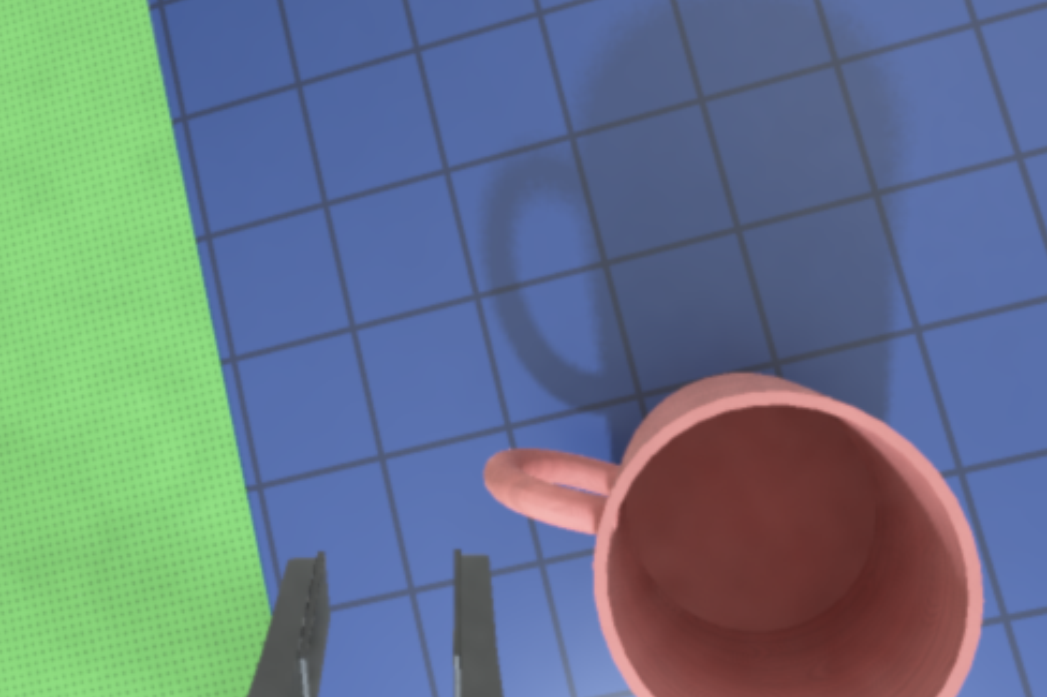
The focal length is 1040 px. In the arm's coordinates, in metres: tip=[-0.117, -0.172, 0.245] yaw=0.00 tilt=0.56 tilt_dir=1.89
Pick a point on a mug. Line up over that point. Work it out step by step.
Mug: at (769, 562)
Going straight down, the gripper lands at: (566, 425)
Gap right in the image ~ 0.066 m
Gap up in the image ~ -0.044 m
Image right, in the arm's axes = (cos(yaw), sin(yaw)) = (cos(0.00), sin(0.00)) = (1.000, 0.000)
Image up, in the arm's axes = (-sin(yaw), cos(yaw)) = (0.000, 1.000)
Move = gap right * image right + gap up * image up = 0.066 * (1.000, 0.000) + (-0.044) * (0.000, 1.000) = (0.066, -0.044) m
Goal = tip + move = (-0.117, -0.172) + (0.066, -0.044) = (-0.051, -0.216) m
Distance to move = sqrt(0.066**2 + (-0.044)**2) = 0.079 m
Lined up to begin with (within 0.02 m)? 0.079 >= 0.02, so no
